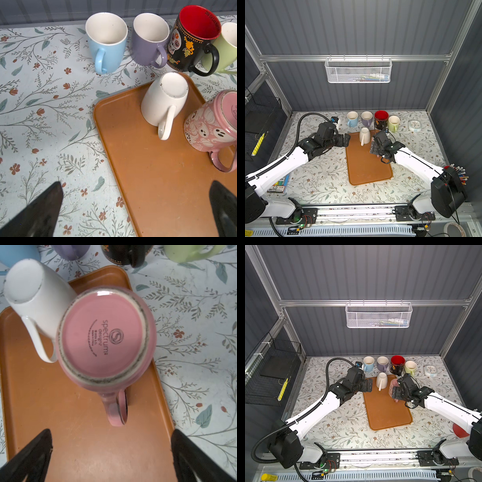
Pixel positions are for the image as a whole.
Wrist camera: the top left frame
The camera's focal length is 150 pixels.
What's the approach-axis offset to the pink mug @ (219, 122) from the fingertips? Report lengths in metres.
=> 0.14
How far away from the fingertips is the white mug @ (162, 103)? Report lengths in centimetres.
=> 19
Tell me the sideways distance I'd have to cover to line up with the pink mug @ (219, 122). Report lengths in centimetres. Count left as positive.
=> -14
